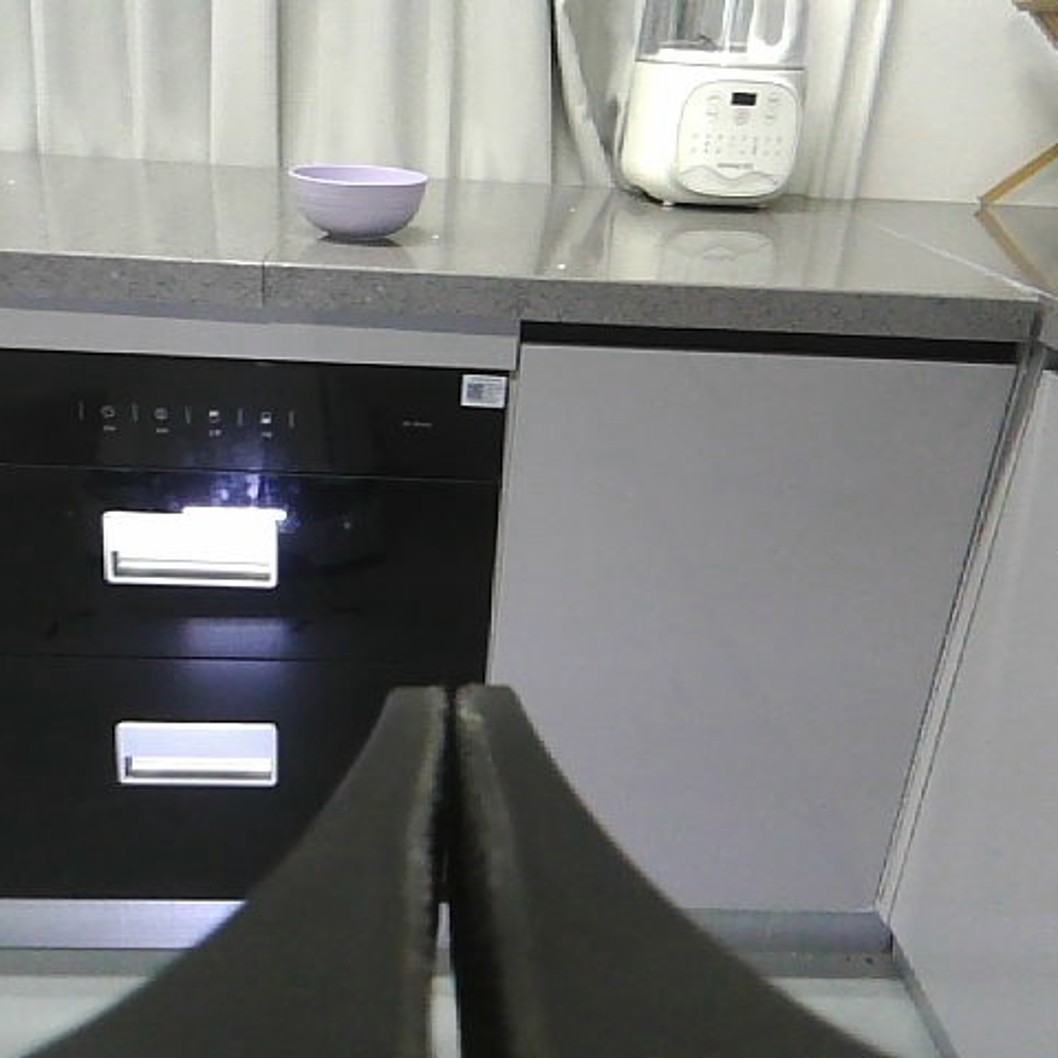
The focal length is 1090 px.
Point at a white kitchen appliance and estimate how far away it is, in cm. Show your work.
Pixel: (713, 120)
Endpoints: (628, 99), (800, 103)
Size in pixels = √((800 - 628)² + (103 - 99)²) = 172 px
Actual size ≈ 21.0 cm
Distance from the camera = focal length × actual size / size in pixels = 1090 × 21.0 / 172 = 133.1 cm
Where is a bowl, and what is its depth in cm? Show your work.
Pixel: (347, 199)
Endpoints: (298, 202), (419, 202)
Size in pixels = 419 - 298 = 121 px
Actual size ≈ 11.2 cm
Distance from the camera = focal length × actual size / size in pixels = 1090 × 11.2 / 121 = 100.9 cm
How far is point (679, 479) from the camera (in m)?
1.028
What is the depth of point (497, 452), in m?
1.019
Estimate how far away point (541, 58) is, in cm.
145.8
